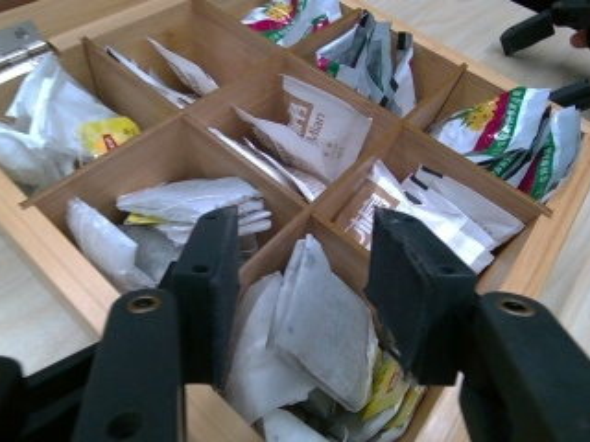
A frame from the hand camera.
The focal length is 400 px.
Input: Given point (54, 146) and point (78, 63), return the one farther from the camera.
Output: Point (78, 63)
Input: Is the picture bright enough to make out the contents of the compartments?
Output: Yes, the scene is lit well enough to see the packets in the compartments.
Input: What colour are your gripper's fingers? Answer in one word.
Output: Black
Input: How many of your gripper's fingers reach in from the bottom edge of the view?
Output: Two fingers
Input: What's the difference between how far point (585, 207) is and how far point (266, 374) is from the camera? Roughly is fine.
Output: Roughly 0.16 m
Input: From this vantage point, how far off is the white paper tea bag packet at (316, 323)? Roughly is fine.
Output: Roughly 0.12 m
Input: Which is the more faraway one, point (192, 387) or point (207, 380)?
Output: Point (192, 387)
